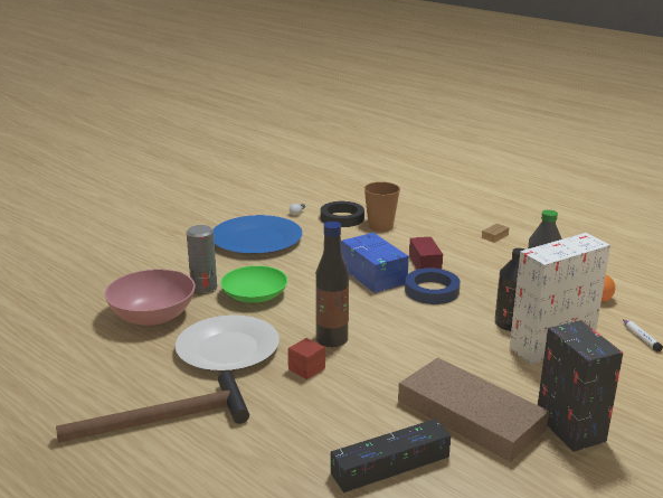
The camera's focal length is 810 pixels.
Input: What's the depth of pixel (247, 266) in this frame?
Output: about 1.69 m
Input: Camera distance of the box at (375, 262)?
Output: about 1.64 m
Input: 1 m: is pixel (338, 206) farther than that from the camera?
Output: yes
